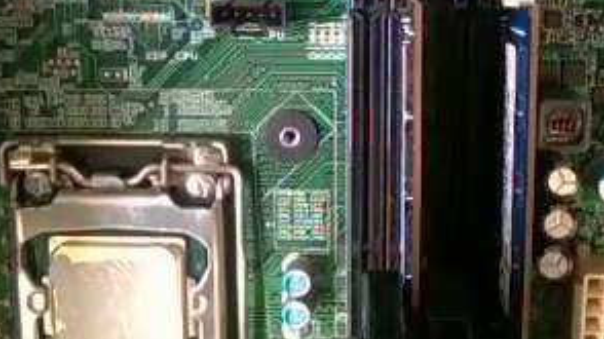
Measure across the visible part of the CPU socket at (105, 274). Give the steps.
Actual size ≈ 4.9 cm
Edge pixels: (16, 284), (240, 261)
Apparent size = √((240 - 16)² + (284 - 261)²) = 225 px
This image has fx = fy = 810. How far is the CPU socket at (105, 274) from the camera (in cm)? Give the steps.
Depth = focal length · actual size / apparent size = 810 · 4.9 / 225 = 17.6 cm
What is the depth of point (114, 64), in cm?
17.6
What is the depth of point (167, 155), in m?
0.18
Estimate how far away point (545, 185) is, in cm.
16.9
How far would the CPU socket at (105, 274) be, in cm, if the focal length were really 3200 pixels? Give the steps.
Depth = focal length · actual size / apparent size = 3200 · 4.9 / 225 = 69.7 cm
